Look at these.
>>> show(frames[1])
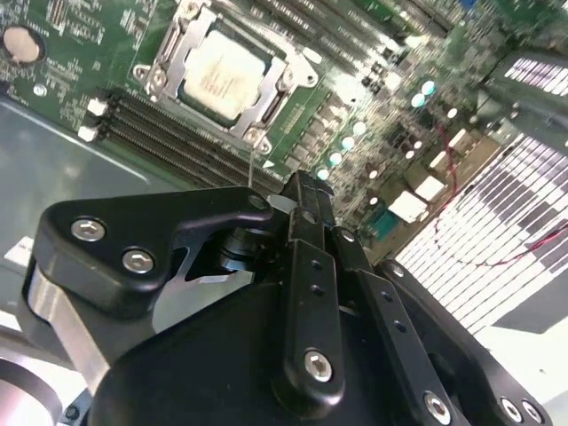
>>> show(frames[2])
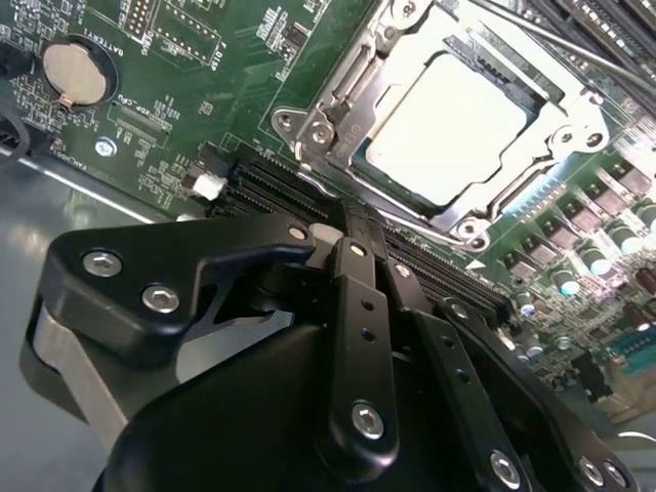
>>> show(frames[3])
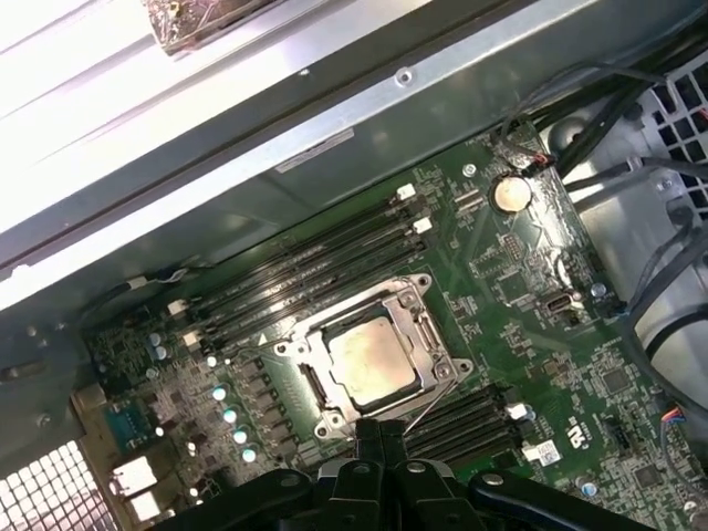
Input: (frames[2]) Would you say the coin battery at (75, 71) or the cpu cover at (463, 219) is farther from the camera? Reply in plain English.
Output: It's the cpu cover.
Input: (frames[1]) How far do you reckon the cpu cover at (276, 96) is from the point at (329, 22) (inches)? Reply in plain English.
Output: Close to 2.1 inches.
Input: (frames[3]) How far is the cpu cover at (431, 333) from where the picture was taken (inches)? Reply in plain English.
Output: About 10.0 inches.
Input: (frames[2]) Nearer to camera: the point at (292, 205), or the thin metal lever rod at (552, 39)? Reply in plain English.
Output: The thin metal lever rod at (552, 39) is closer to the camera.
